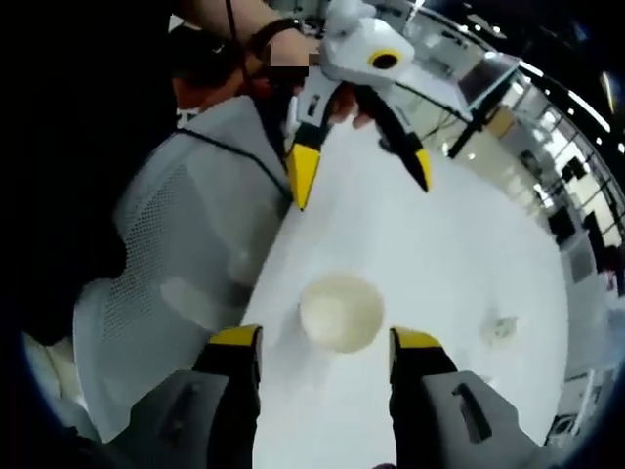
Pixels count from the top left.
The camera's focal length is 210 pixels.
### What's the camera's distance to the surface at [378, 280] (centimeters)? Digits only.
29

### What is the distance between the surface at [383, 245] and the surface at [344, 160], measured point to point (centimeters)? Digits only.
19

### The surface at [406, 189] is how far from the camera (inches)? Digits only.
15

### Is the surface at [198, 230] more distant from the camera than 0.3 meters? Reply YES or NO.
NO

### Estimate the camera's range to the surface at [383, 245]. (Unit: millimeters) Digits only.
316

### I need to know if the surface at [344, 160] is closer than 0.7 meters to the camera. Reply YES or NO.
YES

